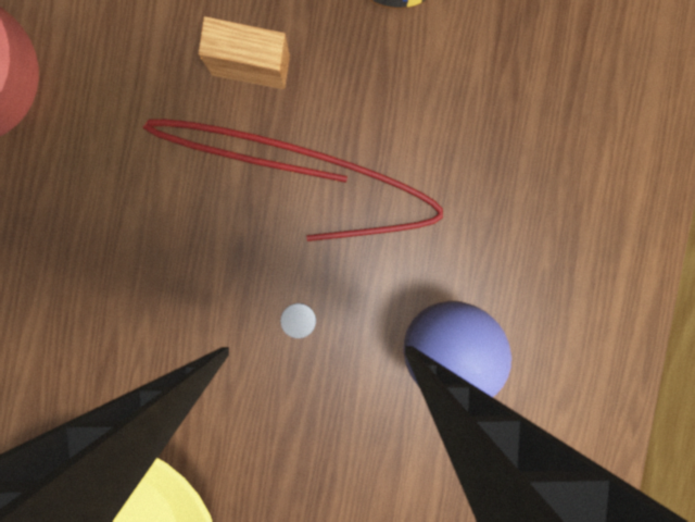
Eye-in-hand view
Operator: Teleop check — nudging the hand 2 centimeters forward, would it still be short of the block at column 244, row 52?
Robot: Yep.
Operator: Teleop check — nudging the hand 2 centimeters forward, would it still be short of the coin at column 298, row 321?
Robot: Yep.
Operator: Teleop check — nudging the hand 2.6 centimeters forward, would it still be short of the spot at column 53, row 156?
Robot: Yep.
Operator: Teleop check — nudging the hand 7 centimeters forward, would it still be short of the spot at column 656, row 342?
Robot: Nope.
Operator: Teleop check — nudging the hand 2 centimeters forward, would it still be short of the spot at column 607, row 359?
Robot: Yep.
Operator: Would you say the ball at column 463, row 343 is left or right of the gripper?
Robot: Right.
